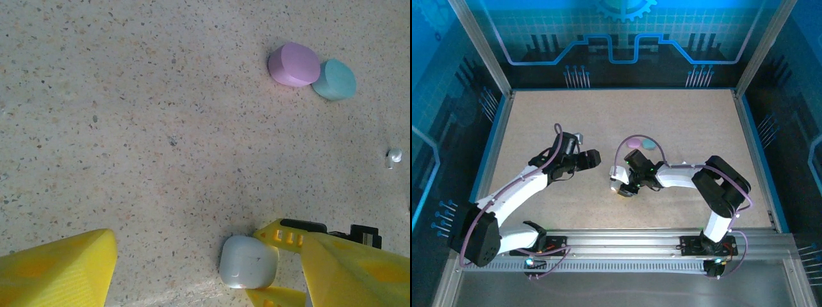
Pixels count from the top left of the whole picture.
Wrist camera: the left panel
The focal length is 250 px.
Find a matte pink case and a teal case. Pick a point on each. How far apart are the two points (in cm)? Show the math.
Matte pink case: pixel (294, 64), depth: about 25.6 cm
Teal case: pixel (335, 79), depth: about 28.7 cm
Difference in the image plane: about 5.9 cm
Depth difference = 28.7 - 25.6 = 3.1 cm
Total distance = sqrt(difference in the image plane^2 + depth difference^2) = sqrt(5.9^2 + 3.1^2) = 6.7 cm
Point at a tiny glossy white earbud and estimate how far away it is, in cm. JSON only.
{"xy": [394, 156], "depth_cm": 36.3}
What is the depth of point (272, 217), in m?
0.259
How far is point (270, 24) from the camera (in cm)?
27.9
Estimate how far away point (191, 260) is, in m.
0.214
